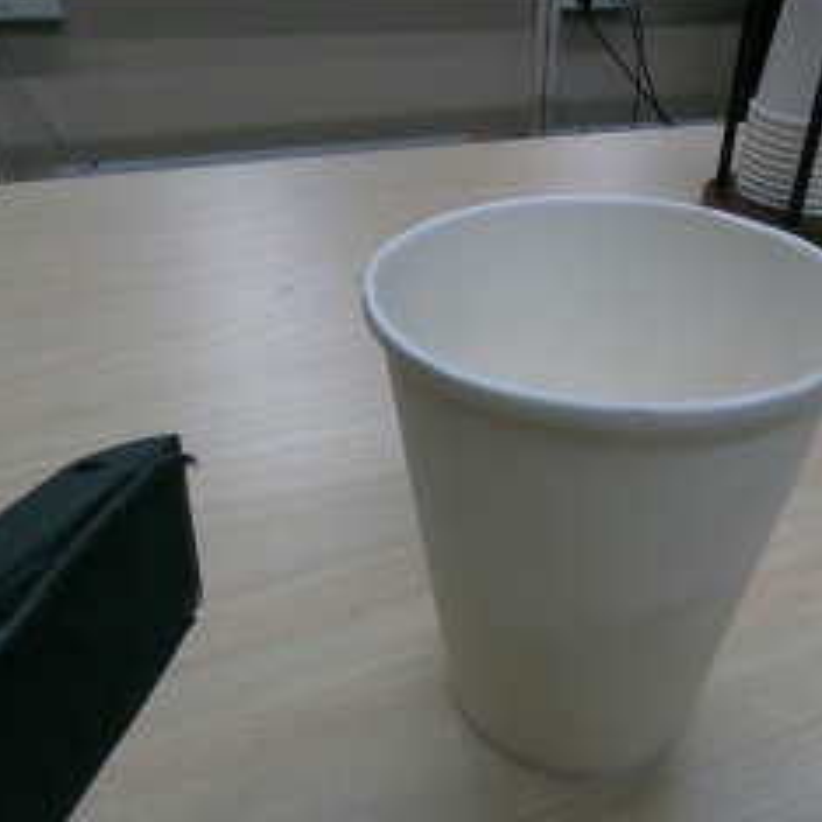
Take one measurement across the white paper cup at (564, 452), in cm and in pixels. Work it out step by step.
True size ≈ 6.1 cm
Edges: (390, 366), (760, 549)
Size in pixels = √((760 - 390)² + (549 - 366)²) = 413 px
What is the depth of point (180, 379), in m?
0.249
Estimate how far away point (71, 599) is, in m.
0.066
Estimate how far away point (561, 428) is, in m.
0.091
